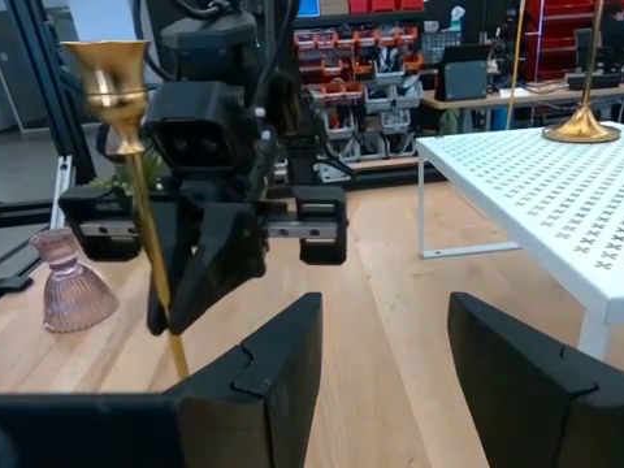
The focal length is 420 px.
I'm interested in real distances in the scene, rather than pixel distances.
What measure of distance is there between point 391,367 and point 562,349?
274mm

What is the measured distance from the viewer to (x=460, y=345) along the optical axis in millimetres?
94

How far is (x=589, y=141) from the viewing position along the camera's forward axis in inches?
14.21

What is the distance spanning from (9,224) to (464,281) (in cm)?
70.9

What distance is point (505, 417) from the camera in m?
0.074

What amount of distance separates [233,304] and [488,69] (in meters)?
2.146

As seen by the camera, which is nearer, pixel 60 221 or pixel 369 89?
pixel 60 221

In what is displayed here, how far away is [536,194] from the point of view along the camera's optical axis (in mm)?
260

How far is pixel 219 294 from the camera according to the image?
0.250m

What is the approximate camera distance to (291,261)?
20.19 inches

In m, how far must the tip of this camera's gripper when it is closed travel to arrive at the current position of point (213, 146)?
0.174

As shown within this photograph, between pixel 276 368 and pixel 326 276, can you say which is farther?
pixel 326 276

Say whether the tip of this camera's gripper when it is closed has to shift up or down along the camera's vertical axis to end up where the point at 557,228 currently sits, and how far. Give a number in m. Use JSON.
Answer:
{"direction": "up", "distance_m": 0.022}

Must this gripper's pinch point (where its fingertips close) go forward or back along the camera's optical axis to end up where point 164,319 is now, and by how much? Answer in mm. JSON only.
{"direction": "forward", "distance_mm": 116}

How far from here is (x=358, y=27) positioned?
2.122 meters

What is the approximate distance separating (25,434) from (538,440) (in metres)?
0.067

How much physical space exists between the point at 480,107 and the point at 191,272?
87.90 inches

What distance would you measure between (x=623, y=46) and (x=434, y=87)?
1532 mm

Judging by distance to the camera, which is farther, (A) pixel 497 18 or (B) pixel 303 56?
(A) pixel 497 18

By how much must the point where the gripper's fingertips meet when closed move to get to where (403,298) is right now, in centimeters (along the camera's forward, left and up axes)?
(30.7, -7.3, -4.5)

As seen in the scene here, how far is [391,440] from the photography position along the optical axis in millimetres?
269

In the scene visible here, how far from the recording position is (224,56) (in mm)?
268

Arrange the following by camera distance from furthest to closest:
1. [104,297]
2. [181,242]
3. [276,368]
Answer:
[104,297], [181,242], [276,368]

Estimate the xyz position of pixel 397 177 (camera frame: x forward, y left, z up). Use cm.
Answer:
(72.8, -14.9, 9.8)

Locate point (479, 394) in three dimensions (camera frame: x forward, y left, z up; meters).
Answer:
(0.084, -0.035, -0.033)

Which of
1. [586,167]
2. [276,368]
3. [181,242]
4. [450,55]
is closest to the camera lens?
[276,368]

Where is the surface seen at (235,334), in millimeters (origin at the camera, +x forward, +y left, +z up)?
(391, 69, -92)
